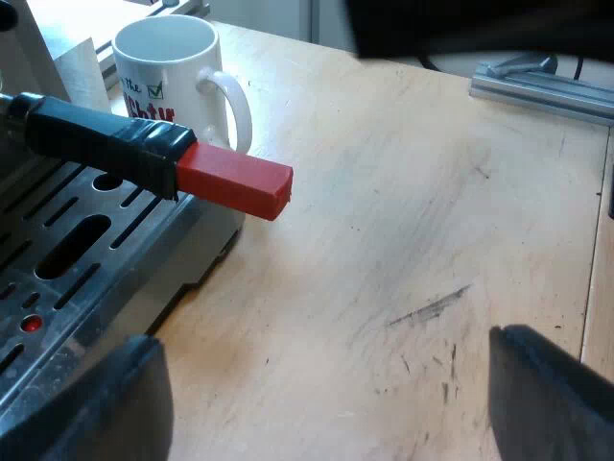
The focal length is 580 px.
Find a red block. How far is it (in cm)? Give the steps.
Position in the image: (235, 182)
Endpoints: (177, 165), (291, 196)
Span in pixels = √((291 - 177)² + (196 - 165)²) = 118 px
Real span ≈ 4.9 cm
Depth = focal length × real span / span in pixels = 580 × 4.9 / 118 = 24.1 cm
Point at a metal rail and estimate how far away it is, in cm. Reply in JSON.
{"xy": [542, 86], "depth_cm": 56.2}
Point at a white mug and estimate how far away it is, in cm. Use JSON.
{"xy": [173, 82], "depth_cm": 43.4}
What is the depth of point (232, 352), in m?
0.360
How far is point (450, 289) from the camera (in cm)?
40.1
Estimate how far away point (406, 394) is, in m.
0.343
